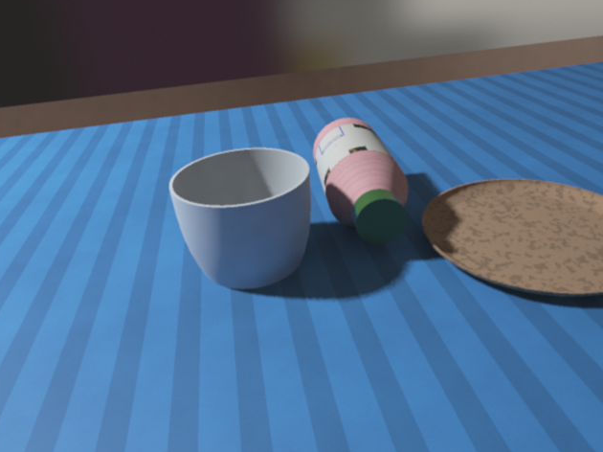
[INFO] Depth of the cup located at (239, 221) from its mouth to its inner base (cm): 5 centimetres
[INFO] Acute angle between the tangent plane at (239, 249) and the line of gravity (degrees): 6°
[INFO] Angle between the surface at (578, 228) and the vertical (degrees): 90°
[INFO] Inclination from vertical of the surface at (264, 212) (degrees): 0°
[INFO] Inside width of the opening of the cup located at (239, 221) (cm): 8 centimetres
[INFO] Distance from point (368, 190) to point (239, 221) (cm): 8 centimetres
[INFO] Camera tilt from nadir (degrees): 60°
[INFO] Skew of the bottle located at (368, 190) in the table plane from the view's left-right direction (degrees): 85°
